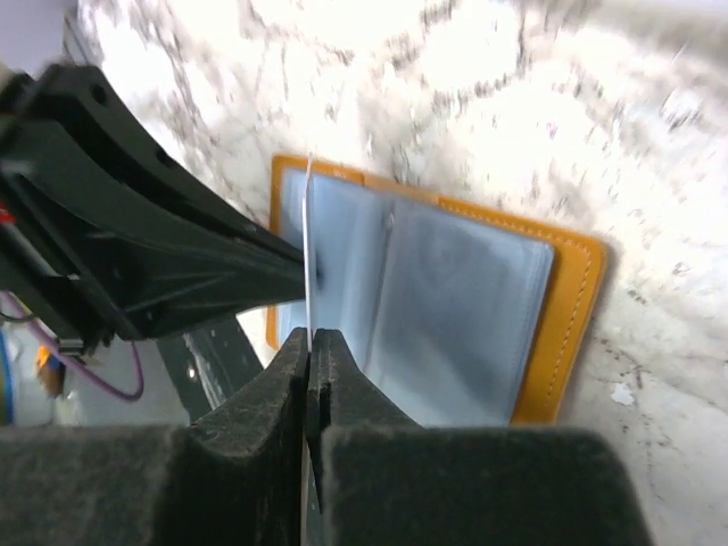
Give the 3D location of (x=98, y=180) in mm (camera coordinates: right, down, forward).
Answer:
(-88, -31, 159)

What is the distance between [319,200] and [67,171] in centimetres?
9.6

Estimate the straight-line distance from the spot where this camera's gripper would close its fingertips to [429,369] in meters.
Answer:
0.05

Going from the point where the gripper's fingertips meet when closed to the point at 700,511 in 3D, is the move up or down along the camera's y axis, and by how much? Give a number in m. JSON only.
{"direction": "down", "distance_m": 0.040}

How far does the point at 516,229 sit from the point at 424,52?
7.3 centimetres

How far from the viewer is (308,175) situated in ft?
0.71

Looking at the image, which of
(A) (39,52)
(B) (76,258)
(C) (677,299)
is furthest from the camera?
(A) (39,52)

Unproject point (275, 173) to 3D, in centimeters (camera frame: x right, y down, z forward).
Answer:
(-4.3, -4.8, 23.5)

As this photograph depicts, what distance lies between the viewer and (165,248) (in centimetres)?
17.7

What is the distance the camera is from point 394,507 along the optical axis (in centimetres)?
3.0

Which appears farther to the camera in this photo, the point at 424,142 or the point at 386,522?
the point at 424,142

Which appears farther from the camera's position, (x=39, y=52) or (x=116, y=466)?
(x=39, y=52)

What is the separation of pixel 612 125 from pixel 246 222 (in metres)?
0.14

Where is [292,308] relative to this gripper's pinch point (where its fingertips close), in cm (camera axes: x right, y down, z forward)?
(-2.0, -0.2, 8.7)

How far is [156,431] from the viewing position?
0.03 metres

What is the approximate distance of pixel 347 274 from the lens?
0.20 meters

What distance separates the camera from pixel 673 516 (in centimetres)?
12.9

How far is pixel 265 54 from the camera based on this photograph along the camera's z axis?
251mm

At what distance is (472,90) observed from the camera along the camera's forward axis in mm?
162

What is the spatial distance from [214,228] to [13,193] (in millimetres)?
69

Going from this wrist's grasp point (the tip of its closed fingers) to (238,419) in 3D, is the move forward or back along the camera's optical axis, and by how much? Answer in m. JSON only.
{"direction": "back", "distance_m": 0.070}

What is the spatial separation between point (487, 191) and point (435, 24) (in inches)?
2.43

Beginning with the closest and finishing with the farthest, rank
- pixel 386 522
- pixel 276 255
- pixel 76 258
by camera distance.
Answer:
pixel 386 522
pixel 76 258
pixel 276 255

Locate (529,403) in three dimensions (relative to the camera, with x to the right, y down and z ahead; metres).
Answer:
(0.050, 0.039, 0.151)

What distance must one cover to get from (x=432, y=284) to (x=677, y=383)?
0.245 ft

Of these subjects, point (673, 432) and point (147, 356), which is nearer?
point (673, 432)

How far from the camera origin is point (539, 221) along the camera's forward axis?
14.9 cm
